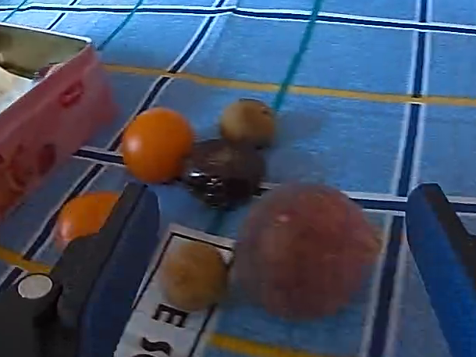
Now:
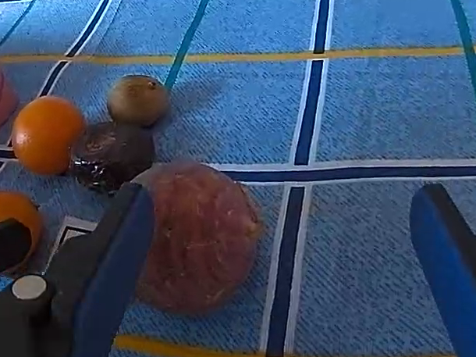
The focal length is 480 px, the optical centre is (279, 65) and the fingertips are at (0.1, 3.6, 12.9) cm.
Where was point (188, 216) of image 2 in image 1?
[323, 230]
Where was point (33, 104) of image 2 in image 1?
[145, 114]
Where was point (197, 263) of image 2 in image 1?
[325, 275]
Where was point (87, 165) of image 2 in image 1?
[204, 177]
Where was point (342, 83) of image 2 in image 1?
[438, 126]
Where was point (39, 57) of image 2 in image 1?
[139, 69]
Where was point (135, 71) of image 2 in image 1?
[241, 94]
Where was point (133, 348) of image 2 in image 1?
[238, 351]
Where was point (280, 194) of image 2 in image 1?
[382, 220]
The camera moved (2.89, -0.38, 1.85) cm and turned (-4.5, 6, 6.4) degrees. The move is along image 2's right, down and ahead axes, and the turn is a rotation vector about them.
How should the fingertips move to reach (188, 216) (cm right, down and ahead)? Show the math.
In image 1: (323, 230)
Lens distortion: small
With the camera's turn undone = (323, 230) rotated by (4.5, -6, -6.4) degrees = (288, 185)
Parallax in x = 288 - 188 = 100 px
Pixels from centre = 288 - 279 = 9 px
Depth = (focal length × move right - pixels from centre × move ahead) / parallax = (480 × 2.89 - 9 × 1.85) / 100 = (1387.2 - 16.65) / 100 = 1370.55 / 100 = 13.7 cm
Right of the camera ≈ -2.7 cm
Down from the camera ≈ 4.5 cm
Offset = (right, down, depth) - fingertips = (-2.7, 4.5, 13.7) - (0.1, 3.6, 12.9) = (-2.8, 0.9, 0.8) cm
Between the fingers? maybe
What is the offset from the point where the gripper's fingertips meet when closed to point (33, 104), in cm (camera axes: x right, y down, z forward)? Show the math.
In image 1: (145, 114)
Lens distortion: too large to triangulate
Depth ≈ 20.1 cm
Right of the camera ≈ -11.4 cm
Down from the camera ≈ 1.8 cm
Offset = (right, down, depth) - fingertips = (-11.4, 1.8, 20.1) - (0.1, 3.6, 12.9) = (-11.5, -1.8, 7.2) cm
Between the fingers? no
